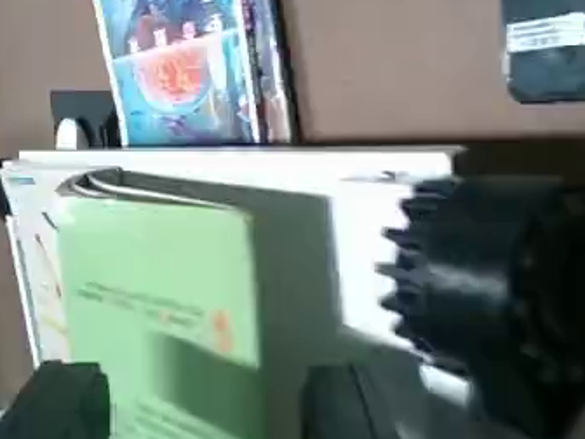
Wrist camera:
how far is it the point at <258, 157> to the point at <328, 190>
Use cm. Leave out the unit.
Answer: 4.5
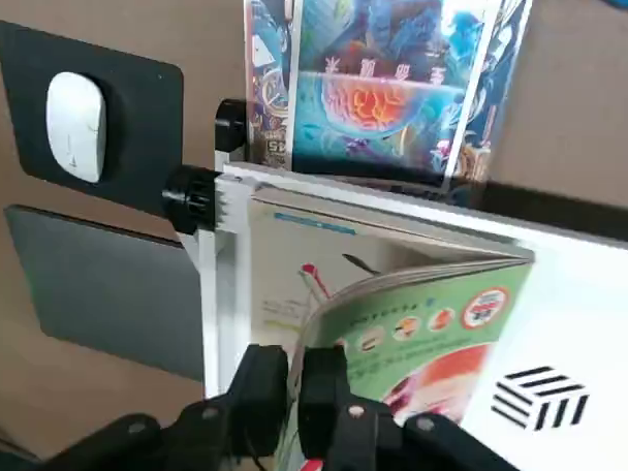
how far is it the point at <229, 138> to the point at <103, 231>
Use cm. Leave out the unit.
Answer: 22.8
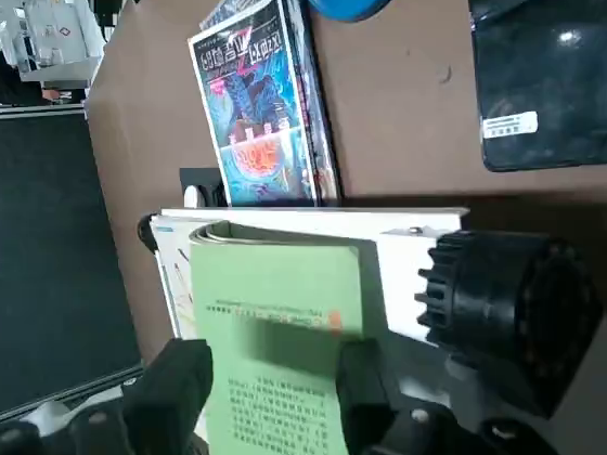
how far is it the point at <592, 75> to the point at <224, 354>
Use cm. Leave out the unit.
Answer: 21.2
